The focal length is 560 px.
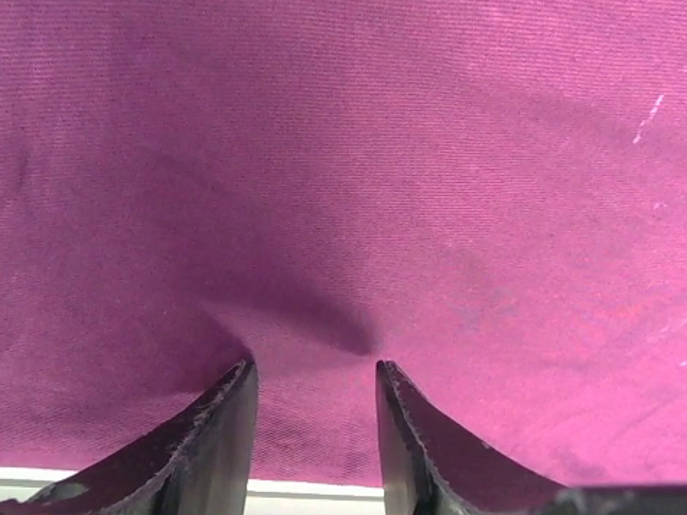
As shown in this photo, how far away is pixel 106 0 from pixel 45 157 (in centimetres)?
3.2

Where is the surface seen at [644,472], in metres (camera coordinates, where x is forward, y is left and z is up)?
(0.273, -0.150, -0.107)

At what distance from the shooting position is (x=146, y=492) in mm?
67

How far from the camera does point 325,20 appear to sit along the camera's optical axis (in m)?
0.095

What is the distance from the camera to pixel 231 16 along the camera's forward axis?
0.302 ft

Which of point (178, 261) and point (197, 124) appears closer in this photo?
point (197, 124)

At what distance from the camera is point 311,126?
108 mm

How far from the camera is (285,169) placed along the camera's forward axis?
0.114m

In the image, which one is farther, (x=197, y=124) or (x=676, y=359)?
(x=676, y=359)

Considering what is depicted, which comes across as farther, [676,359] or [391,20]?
[676,359]

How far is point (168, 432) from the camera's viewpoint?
0.095 metres

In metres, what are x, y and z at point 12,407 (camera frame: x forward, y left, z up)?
(0.148, 0.088, -0.040)

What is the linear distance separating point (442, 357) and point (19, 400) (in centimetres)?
11.8

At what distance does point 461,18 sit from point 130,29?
0.056m

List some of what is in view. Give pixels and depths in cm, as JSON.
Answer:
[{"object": "cloth", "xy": [339, 140], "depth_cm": 11.2}]

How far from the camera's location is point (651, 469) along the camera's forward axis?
0.272 meters

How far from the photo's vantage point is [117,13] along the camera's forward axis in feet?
0.292

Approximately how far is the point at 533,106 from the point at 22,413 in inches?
5.87
